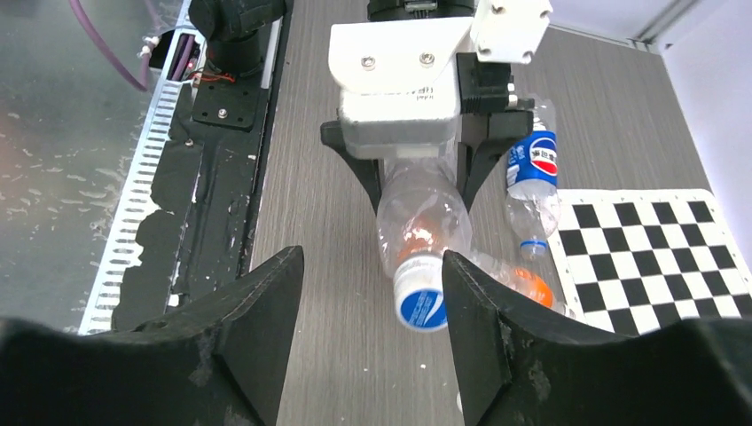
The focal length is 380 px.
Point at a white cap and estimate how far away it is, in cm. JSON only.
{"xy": [419, 290], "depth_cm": 17.4}
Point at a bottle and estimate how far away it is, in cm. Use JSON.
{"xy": [534, 208], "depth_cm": 46.8}
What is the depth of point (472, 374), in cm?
9.9
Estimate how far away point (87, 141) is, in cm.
40.9
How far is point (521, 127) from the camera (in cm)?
18.3
